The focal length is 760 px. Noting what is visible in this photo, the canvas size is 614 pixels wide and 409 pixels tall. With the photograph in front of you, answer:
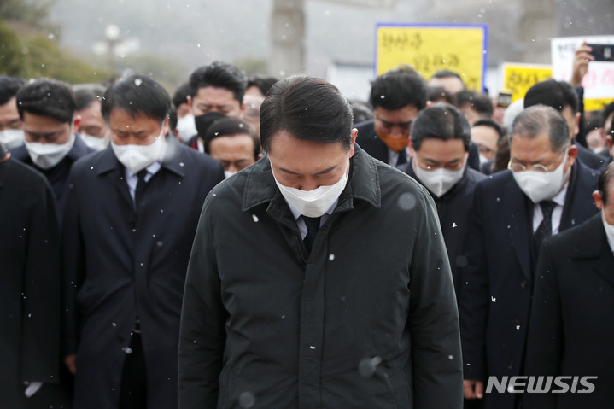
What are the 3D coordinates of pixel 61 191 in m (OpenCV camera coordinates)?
(-1.66, -0.09, 5.13)

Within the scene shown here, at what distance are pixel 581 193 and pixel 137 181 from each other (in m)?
2.51

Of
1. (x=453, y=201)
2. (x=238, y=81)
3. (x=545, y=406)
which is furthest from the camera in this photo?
(x=238, y=81)

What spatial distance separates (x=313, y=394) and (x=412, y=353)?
452 millimetres

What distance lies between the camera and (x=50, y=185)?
5.04 m

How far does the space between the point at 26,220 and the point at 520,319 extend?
9.53 feet

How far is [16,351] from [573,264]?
3.13 metres

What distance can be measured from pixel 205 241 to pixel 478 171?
306 centimetres

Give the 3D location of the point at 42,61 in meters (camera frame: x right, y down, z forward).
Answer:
(-6.63, -3.59, 18.92)

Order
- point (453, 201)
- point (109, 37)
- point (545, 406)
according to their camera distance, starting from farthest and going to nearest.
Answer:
point (109, 37) → point (453, 201) → point (545, 406)

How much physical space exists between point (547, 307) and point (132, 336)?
2.23 metres

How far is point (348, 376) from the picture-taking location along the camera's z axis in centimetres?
273

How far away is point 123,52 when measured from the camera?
3575 cm

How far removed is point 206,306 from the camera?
9.54 ft

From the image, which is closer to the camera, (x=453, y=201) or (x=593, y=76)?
(x=453, y=201)

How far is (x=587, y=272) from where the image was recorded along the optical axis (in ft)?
12.3

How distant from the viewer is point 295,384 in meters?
2.75

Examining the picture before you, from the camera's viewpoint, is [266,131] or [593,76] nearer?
[266,131]

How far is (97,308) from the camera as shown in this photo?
4211 mm

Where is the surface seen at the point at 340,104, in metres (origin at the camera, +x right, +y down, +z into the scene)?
(0.12, -0.35, 2.66)

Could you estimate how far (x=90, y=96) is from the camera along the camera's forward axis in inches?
270

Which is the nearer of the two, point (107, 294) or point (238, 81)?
point (107, 294)

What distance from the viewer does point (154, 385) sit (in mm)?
4113
